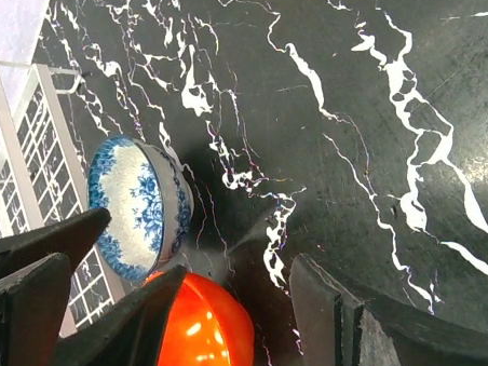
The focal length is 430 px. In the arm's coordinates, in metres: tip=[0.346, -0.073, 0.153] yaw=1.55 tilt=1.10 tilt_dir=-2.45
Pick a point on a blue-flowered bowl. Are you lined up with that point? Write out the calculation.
Blue-flowered bowl: at (136, 181)
Where the gripper would land if lowered straight down: (379, 221)
Error right in the picture ≈ -0.220 m
Error up in the picture ≈ 0.009 m
Picture right, in the arm's axes = (cos(yaw), sin(yaw)) = (cos(1.55), sin(1.55)) = (0.021, 1.000)
Picture up, in the arm's axes = (-sin(yaw), cos(yaw)) = (-1.000, 0.021)
Move = error right × picture right + error up × picture up = -0.220 × (0.021, 1.000) + 0.009 × (-1.000, 0.021) = (-0.014, -0.220) m
New position = tip + move = (0.346, -0.073) + (-0.014, -0.220) = (0.332, -0.293) m
Length of the move = √((-0.014)² + (-0.220)²) = 0.220 m
Lined up (within 0.02 m)? 0.220 ≥ 0.02, so no
